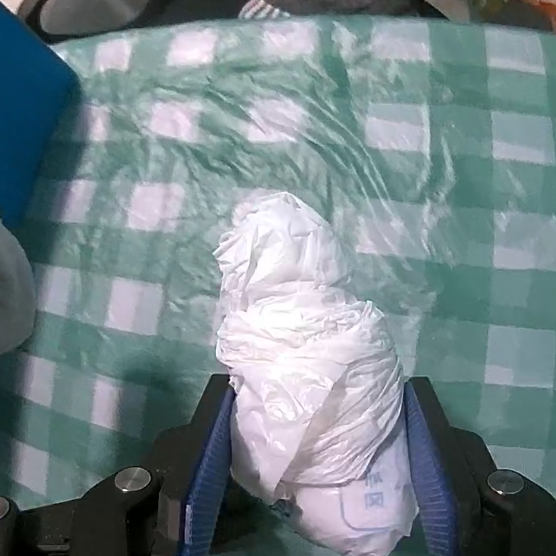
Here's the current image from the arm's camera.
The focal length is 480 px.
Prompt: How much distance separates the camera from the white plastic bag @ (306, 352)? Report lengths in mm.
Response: 101 millimeters

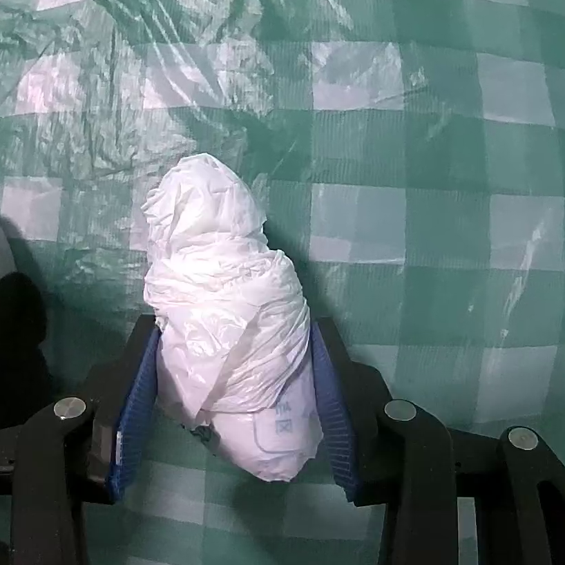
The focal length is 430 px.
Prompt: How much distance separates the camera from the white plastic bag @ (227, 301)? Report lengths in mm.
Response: 99 millimeters

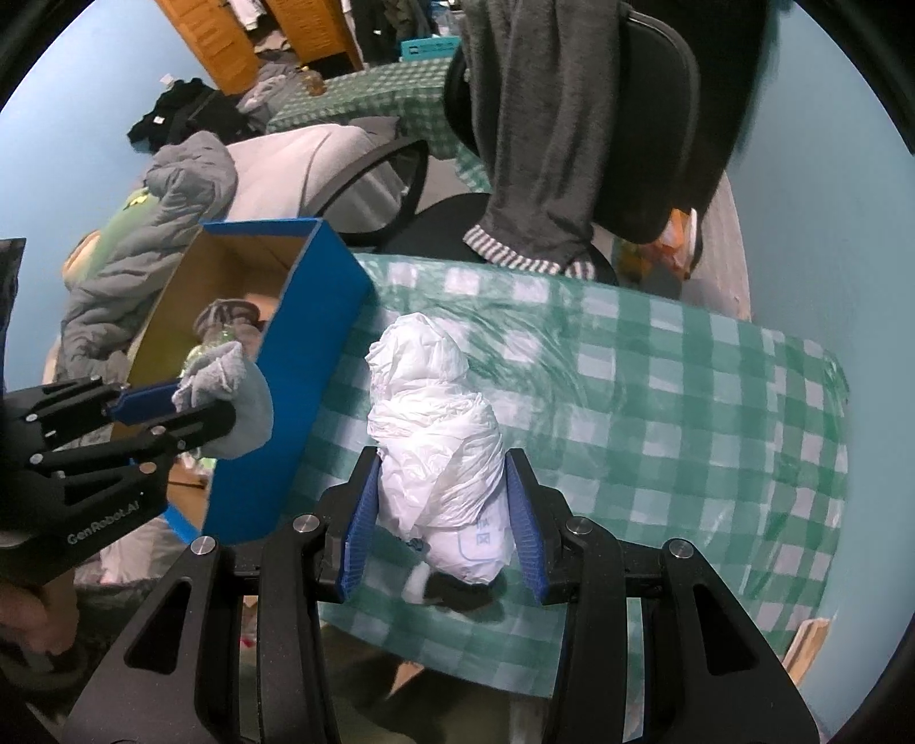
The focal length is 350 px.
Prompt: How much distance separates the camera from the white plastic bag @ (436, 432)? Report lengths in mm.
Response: 101 millimeters

